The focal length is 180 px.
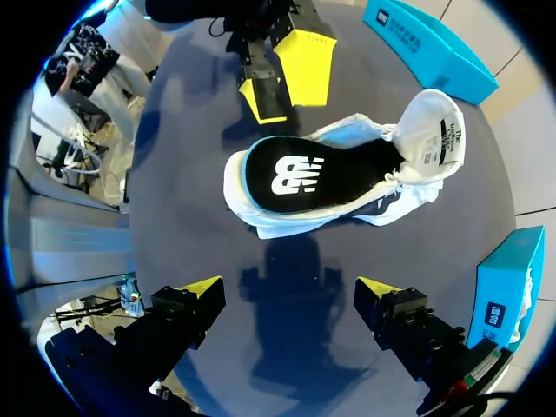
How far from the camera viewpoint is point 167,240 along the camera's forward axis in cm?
23.2

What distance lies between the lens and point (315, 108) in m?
0.251

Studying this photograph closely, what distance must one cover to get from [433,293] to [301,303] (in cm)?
22.4

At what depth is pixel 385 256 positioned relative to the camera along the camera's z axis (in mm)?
223

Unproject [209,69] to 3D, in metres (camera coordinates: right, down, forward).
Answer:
(-0.172, -0.310, 0.272)

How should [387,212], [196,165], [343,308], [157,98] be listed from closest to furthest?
1. [387,212]
2. [343,308]
3. [196,165]
4. [157,98]

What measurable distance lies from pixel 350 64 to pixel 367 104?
0.119 m

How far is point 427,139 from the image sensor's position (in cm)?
10.6

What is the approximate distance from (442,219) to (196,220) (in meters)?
0.385

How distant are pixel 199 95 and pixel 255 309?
0.378 m

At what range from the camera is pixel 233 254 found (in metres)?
0.228

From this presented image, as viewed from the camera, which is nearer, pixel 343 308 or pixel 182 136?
pixel 343 308

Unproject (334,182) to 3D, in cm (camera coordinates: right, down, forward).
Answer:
(3.9, -2.7, 15.3)

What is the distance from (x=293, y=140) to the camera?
131 millimetres

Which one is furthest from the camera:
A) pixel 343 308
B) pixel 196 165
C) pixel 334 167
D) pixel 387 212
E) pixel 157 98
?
pixel 157 98

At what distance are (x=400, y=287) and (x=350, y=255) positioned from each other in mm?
98

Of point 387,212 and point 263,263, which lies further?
point 263,263

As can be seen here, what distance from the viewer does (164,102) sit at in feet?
0.870

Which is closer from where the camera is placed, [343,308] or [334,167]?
[334,167]

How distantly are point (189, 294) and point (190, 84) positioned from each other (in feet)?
1.307

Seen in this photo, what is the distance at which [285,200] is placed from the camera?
13.3 centimetres

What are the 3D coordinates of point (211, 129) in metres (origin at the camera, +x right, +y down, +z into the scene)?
(-0.125, -0.135, 0.250)

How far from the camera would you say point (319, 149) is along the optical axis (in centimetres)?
14.6
